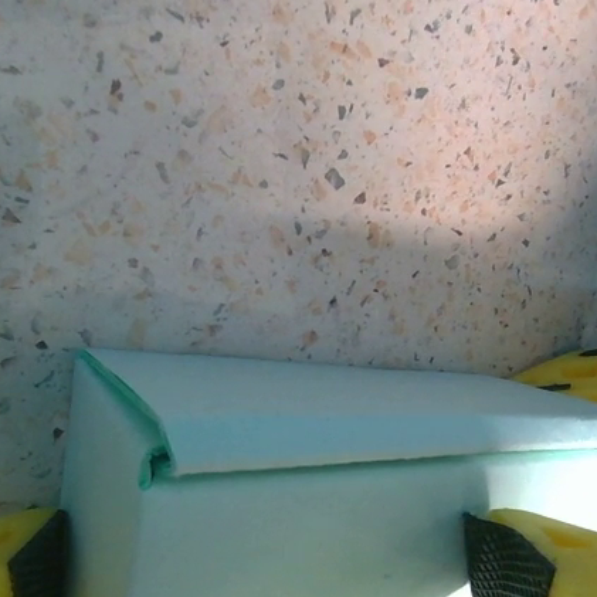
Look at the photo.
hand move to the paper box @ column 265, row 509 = left by 0.2 cm, up by 2.4 cm and back by 1.8 cm
